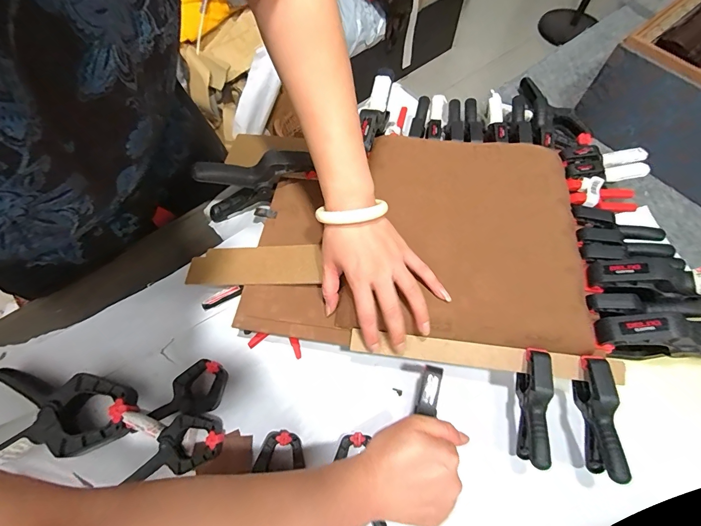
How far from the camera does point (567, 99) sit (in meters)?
0.670

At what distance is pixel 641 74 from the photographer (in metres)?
0.525

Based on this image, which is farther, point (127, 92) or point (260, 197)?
point (260, 197)

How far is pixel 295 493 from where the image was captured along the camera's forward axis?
28.9 cm

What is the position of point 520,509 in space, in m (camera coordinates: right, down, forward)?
(0.184, 0.267, 0.383)

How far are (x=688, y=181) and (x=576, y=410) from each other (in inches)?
16.79

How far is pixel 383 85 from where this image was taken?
0.571 meters

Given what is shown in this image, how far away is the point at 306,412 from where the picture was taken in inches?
17.33

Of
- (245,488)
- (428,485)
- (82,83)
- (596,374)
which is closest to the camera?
(82,83)

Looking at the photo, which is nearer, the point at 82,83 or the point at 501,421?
the point at 82,83

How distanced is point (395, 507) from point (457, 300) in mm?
206

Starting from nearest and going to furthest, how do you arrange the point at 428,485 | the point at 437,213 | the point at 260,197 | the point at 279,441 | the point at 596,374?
the point at 428,485, the point at 596,374, the point at 279,441, the point at 437,213, the point at 260,197

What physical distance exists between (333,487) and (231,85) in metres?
1.227

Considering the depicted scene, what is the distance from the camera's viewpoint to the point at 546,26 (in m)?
2.041

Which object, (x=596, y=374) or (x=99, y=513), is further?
(x=596, y=374)

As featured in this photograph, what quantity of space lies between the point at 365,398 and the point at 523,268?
24.4 cm

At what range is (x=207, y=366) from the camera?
433 millimetres

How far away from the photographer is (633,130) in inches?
22.16

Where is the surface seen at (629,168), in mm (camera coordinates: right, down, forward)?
(404, -137, 511)

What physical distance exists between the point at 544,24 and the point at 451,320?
2.443 meters

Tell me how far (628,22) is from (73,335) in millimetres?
1225

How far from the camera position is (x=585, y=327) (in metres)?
0.379

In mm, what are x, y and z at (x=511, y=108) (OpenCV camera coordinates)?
(270, -259, 594)
